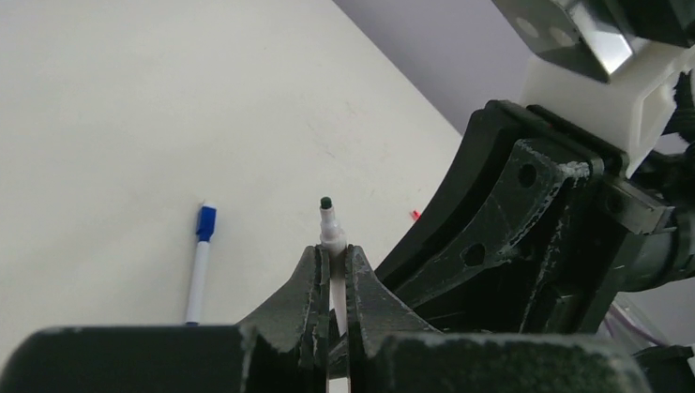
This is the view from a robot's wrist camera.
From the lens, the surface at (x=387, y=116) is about 60.4 cm away.
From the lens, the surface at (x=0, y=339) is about 23.1 cm away.
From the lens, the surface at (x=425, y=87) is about 73.4 cm away.
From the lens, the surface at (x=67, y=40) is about 36.6 cm away.
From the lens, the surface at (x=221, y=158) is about 39.3 cm away.
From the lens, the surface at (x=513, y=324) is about 16.1 cm away.
